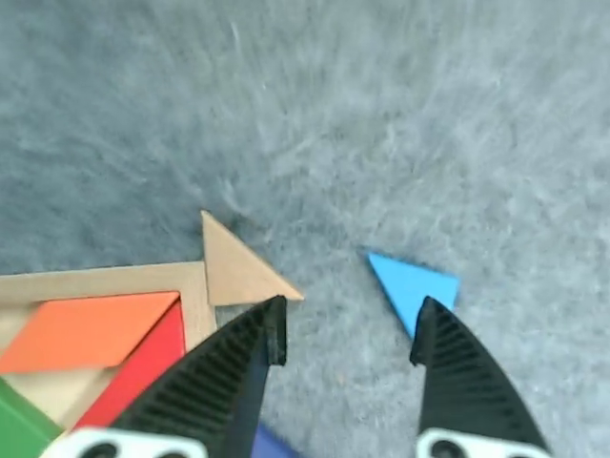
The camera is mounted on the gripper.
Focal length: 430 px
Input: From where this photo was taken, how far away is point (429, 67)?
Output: 16 centimeters
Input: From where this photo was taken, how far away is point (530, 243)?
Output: 16 centimeters
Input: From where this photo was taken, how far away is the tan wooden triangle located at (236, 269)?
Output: 15 centimeters
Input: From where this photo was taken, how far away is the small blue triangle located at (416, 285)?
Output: 15 centimeters
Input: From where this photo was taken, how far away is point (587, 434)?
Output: 17 centimeters
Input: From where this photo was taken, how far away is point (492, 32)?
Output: 16 centimeters
